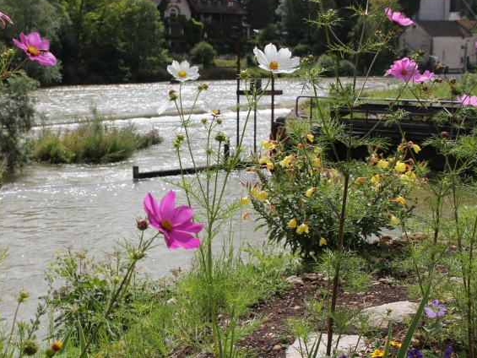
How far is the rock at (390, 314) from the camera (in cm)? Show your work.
Edge pixels: (368, 319), (417, 309)
Actual size ~ 24.5 cm
Size in the image = sqrt((417 - 368)**2 + (319 - 309)**2) = 50 px
Focal length ~ 550 px
Distance from the camera = focal length * actual size / size in the image = 550 * 24.5 / 50 = 269.5 cm
